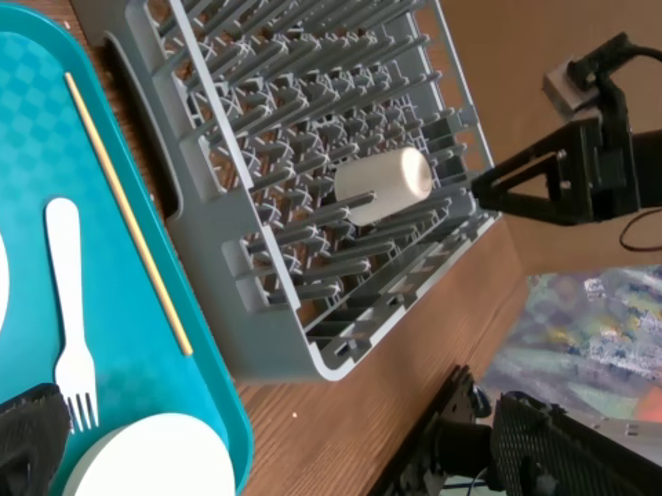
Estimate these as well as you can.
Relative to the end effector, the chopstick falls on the left.
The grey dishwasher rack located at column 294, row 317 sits 236 mm from the gripper's fingertips.
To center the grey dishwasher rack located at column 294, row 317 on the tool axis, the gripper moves 10 mm to the right and 118 mm down.
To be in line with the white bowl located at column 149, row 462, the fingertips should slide 86 mm to the left.
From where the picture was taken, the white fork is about 304 mm away.
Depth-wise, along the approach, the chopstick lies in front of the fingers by 256 mm.
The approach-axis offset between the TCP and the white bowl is 131 mm.
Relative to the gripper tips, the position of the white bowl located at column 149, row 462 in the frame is lower.
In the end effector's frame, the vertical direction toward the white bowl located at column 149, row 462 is down.
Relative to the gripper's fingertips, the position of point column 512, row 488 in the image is lower.
